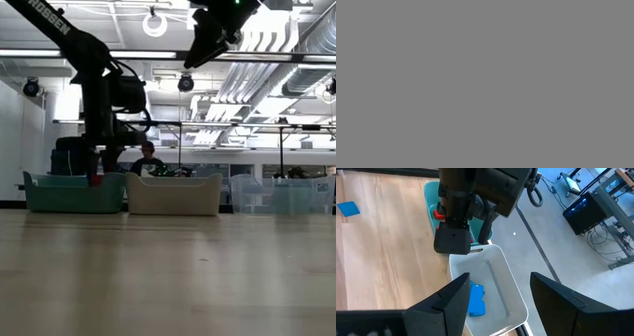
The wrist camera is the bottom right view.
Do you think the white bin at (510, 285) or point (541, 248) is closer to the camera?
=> The white bin at (510, 285).
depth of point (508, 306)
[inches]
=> Approx. 15.4 in.
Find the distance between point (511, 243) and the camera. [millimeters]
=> Approx. 1761 mm.
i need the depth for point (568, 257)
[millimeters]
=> Approx. 2093 mm.
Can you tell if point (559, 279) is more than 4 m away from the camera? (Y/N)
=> N.
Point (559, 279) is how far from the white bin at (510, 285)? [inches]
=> Approx. 65.3 in.
